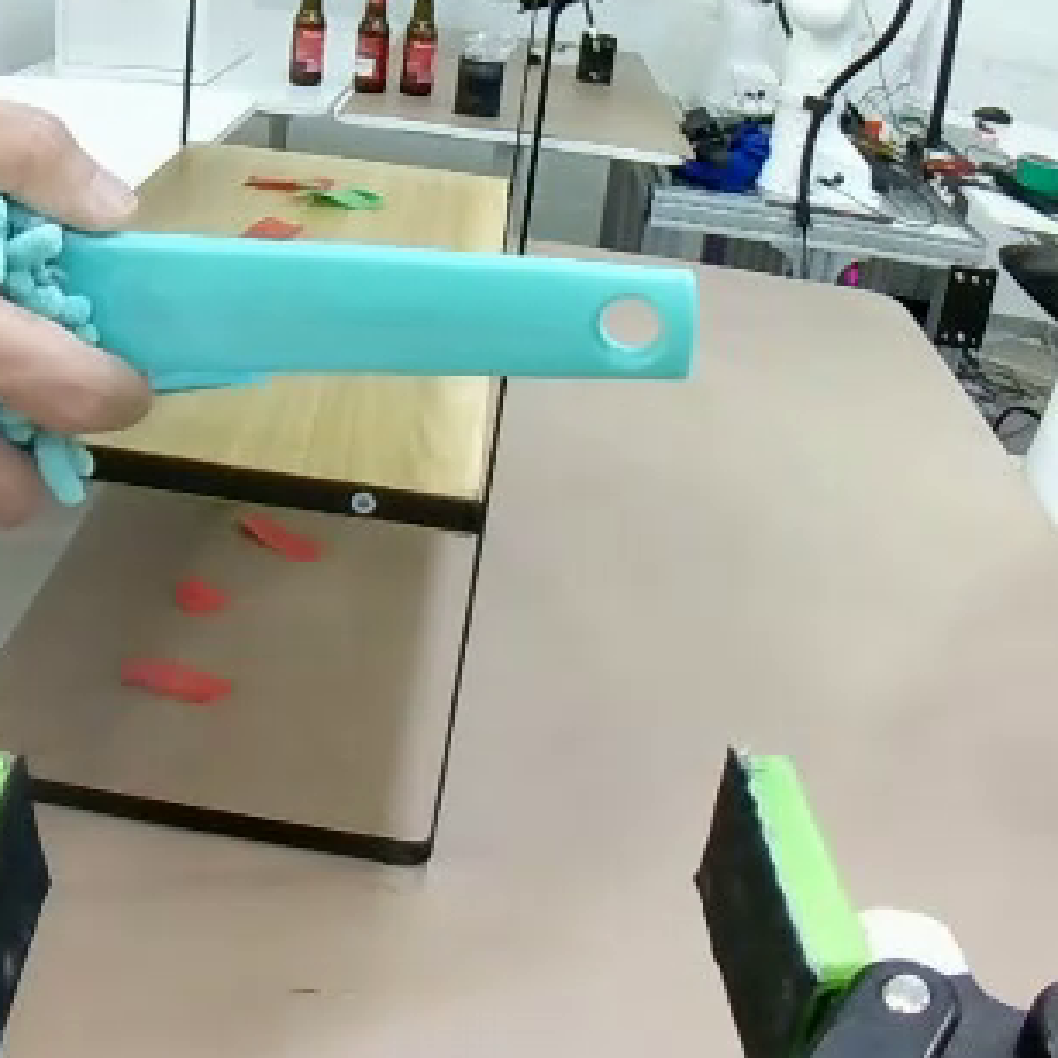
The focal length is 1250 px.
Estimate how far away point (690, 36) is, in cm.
319.8
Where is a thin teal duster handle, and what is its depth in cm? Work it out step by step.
Pixel: (208, 308)
Opposite edges: (92, 302), (694, 334)
Apparent span = sqrt((694 - 92)^2 + (334 - 302)^2) = 603 px
Physical span: about 12.8 cm
Depth = focal length * physical span / apparent span = 1250 * 12.8 / 603 = 26.5 cm
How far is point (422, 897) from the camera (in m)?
0.44
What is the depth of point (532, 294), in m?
0.26
